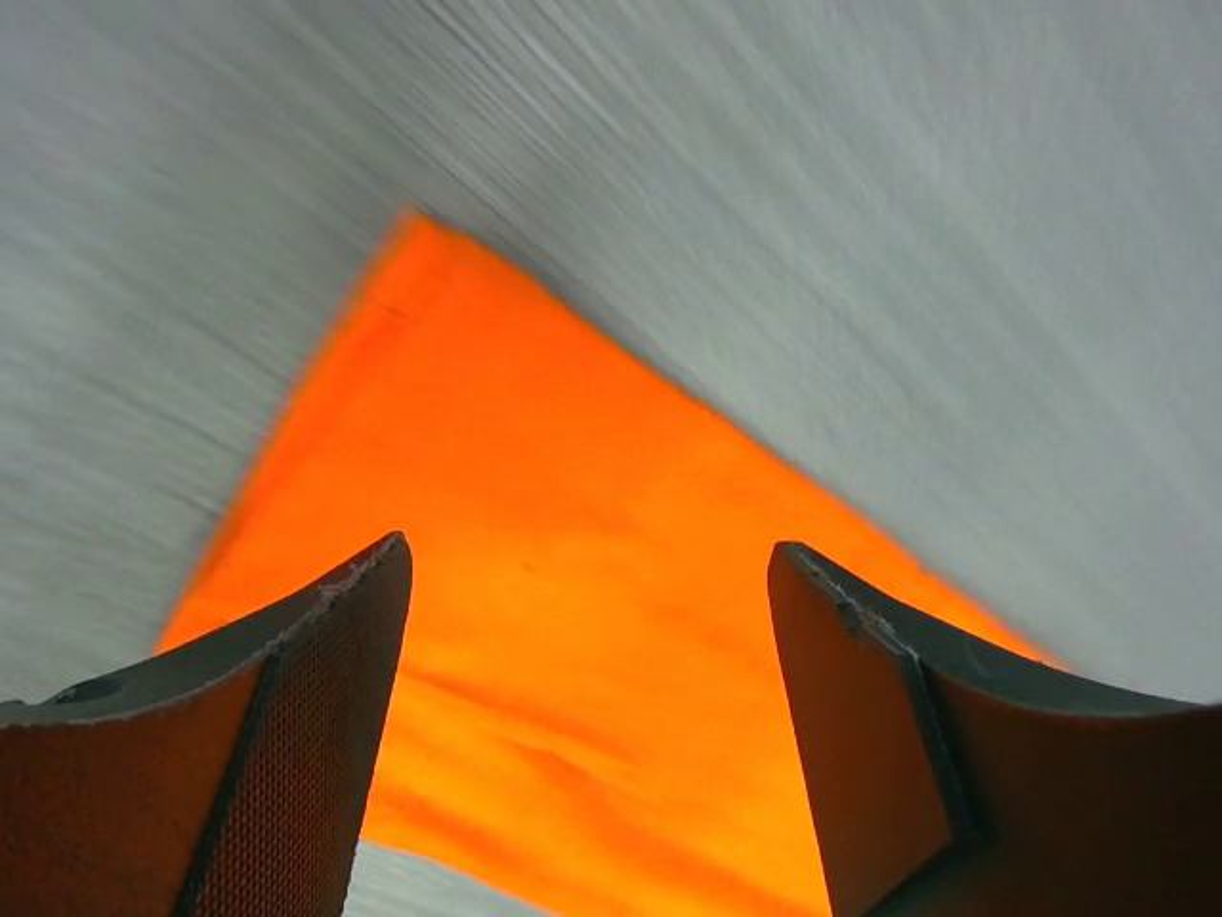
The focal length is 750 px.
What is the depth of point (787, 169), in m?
0.216
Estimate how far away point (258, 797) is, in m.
0.082
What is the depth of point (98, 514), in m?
0.198
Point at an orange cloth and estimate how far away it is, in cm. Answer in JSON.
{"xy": [587, 749], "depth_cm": 26.3}
